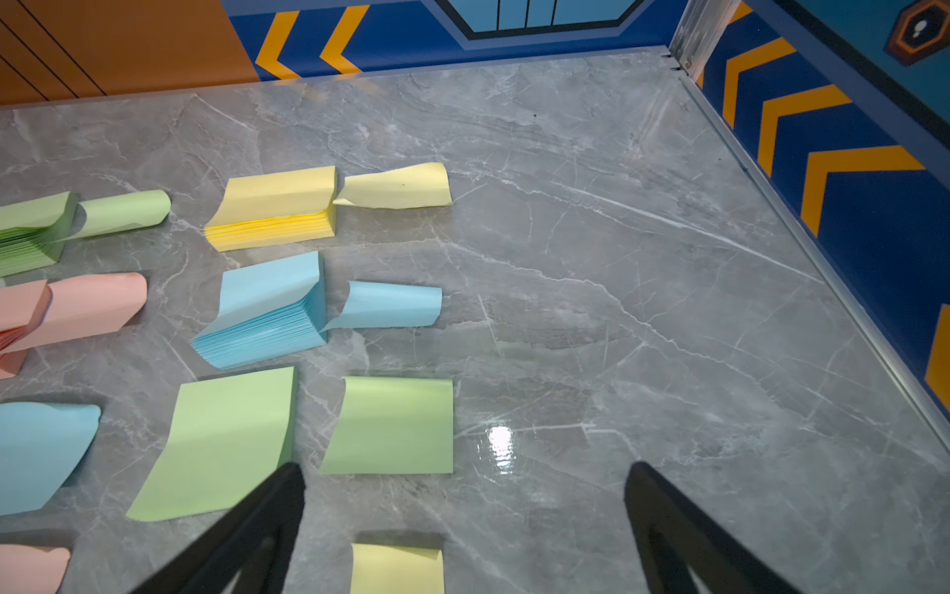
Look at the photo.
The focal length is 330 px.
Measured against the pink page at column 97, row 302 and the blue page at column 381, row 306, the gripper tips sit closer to the blue page.
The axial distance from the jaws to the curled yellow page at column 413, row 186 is 26.8 cm.
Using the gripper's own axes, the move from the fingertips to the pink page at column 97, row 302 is 29.5 cm to the left, 3.8 cm down and 16.7 cm forward.
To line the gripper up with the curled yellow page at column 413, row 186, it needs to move 5.2 cm to the left.
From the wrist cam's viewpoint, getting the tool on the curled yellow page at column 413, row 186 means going up.
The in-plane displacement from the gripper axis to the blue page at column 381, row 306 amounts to 6.7 cm to the left and 3.8 cm down.
